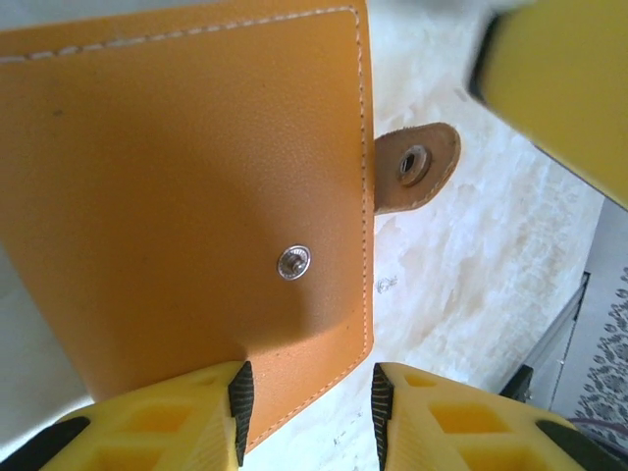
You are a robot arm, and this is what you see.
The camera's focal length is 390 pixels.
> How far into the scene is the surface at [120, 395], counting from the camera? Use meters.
0.072 m
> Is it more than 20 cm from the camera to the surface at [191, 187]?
nope
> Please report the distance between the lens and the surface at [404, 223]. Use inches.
6.6 in
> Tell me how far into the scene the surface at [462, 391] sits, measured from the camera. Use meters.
0.074 m
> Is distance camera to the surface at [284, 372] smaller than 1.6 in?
nope
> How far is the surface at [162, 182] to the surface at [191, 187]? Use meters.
0.005 m
